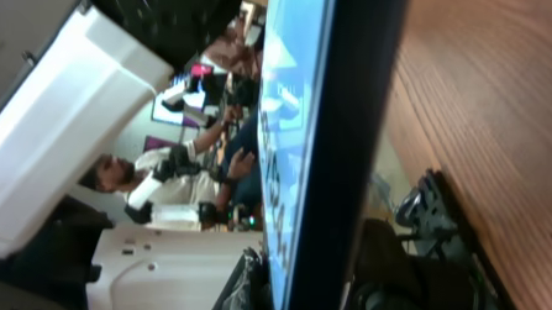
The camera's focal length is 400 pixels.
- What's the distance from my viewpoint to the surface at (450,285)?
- 35.5 cm
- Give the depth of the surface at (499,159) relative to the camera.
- 41.5 cm
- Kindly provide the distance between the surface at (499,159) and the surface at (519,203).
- 5.2 cm
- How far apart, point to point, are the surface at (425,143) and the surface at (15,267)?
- 47.7 cm
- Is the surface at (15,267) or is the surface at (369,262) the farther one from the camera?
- The surface at (369,262)
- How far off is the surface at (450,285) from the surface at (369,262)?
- 8.4 cm
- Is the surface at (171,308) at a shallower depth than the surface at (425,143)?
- Yes
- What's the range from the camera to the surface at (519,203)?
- 38.3 cm
